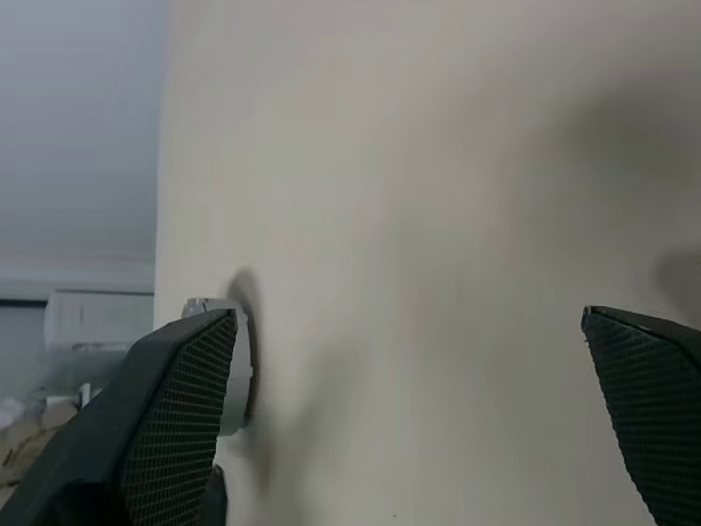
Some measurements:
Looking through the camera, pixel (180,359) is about 2.9 inches away.
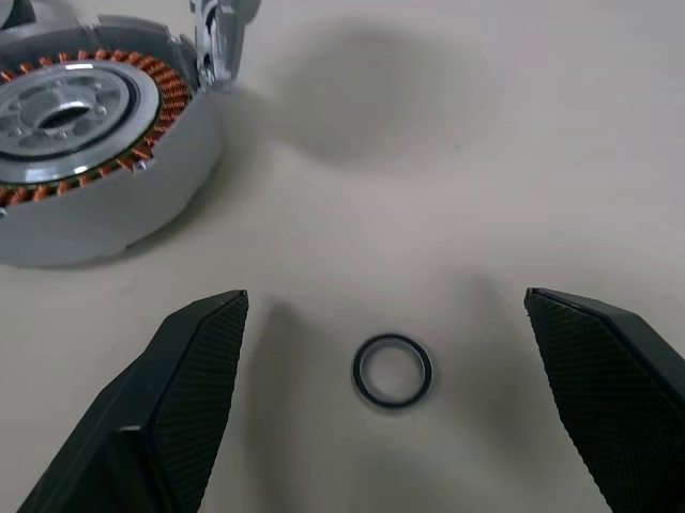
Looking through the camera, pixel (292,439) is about 3.9 inches away.
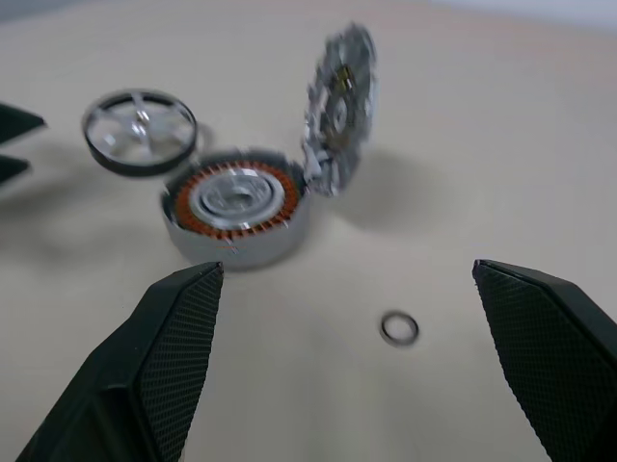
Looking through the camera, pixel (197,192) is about 9.3 inches away.
